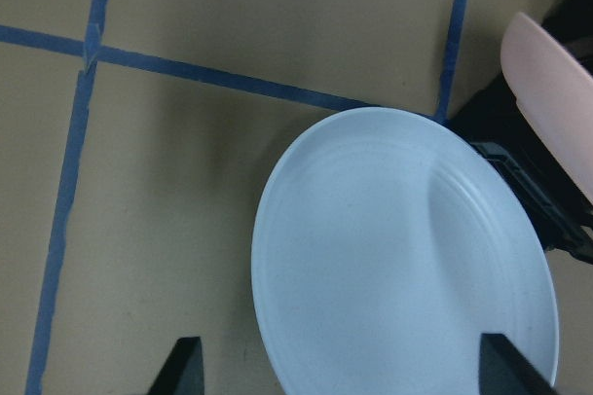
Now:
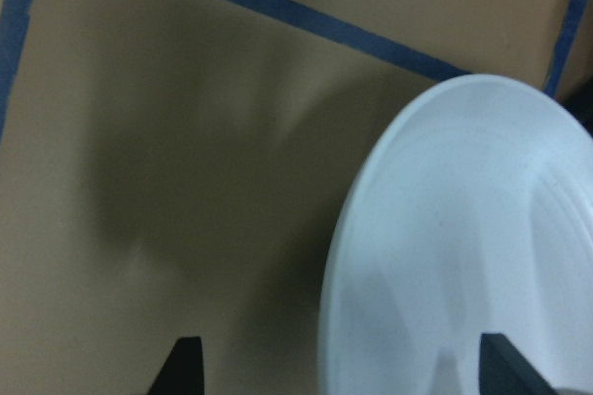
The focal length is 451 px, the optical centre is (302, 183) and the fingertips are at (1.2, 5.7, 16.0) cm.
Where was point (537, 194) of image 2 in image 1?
[432, 182]
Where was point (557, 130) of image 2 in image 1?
[437, 137]
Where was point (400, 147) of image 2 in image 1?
[310, 155]
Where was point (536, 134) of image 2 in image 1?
[422, 142]
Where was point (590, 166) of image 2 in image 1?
[469, 160]
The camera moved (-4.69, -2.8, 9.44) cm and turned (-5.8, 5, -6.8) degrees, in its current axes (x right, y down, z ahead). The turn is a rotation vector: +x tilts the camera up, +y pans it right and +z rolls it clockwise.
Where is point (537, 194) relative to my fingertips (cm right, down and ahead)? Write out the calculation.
Same point in image 1: (432, 182)
Lens distortion: small
Without the rotation = (432, 182) rotated by (5.8, -5, 6.8) degrees = (393, 150)
Parallax in x = 393 - 537 = -144 px
Pixels from centre = 393 - 302 = 91 px
Depth = (focal length * move right - pixels from centre * move ahead) / parallax = (451 * (-4.69) - 91 * 9.44) / (-144) = (-2115.19 - 859.04) / (-144) = -2974.23 / (-144) = 20.7 cm
Right of the camera = (x - centre x) * depth / focal length = (537 - 302) * 20.7 / 451 = 10.8 cm
Down from the camera = (y - centre y) * depth / focal length = (194 - 183) * 20.7 / 451 = 0.5 cm
Offset = (right, down, depth) - fingertips = (10.8, 0.5, 20.7) - (1.2, 5.7, 16.0) = (9.6, -5.2, 4.7) cm
Between the fingers? no
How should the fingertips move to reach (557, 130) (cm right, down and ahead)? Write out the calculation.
Same point in image 1: (437, 137)
Lens distortion: small
Without the rotation = (437, 137) rotated by (5.8, -5, 6.8) degrees = (404, 106)
Parallax in x = 404 - 557 = -153 px
Pixels from centre = 404 - 302 = 102 px
Depth = (focal length * move right - pixels from centre * move ahead) / parallax = (451 * (-4.69) - 102 * 9.44) / (-153) = (-2115.19 - 962.88) / (-153) = -3078.07 / (-153) = 20.1 cm
Right of the camera = (x - centre x) * depth / focal length = (557 - 302) * 20.1 / 451 = 11.4 cm
Down from the camera = (y - centre y) * depth / focal length = (130 - 183) * 20.1 / 451 = -2.4 cm
Offset = (right, down, depth) - fingertips = (11.4, -2.4, 20.1) - (1.2, 5.7, 16.0) = (10.2, -8.1, 4.1) cm
Between the fingers? no
